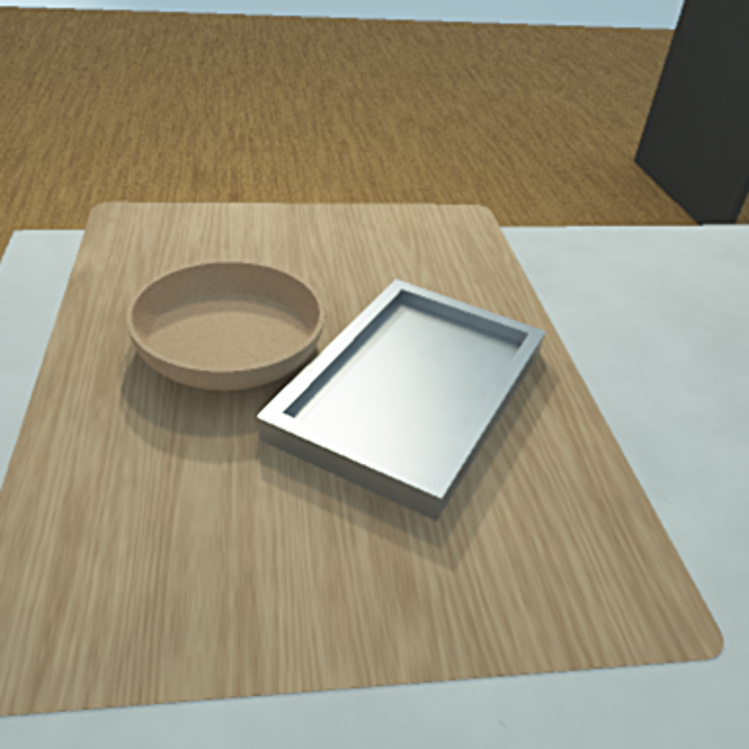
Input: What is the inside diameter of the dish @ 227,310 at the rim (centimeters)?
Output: 11.6 cm
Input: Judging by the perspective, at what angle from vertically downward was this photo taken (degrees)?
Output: 51 deg
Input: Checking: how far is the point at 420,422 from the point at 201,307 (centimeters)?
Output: 17.7 cm
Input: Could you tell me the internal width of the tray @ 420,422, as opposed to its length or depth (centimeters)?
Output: 9.3 cm
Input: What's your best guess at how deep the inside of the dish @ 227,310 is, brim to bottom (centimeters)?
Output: 2.0 cm
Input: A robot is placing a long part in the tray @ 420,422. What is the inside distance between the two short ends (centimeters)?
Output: 15.3 cm
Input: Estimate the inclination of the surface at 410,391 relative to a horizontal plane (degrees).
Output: 0 deg
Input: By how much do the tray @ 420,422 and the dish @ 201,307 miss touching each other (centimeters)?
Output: 0.6 cm
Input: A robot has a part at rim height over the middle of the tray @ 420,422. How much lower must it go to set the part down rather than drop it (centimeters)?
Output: 0.9 cm
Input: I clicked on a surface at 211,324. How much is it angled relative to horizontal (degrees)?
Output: 0 deg
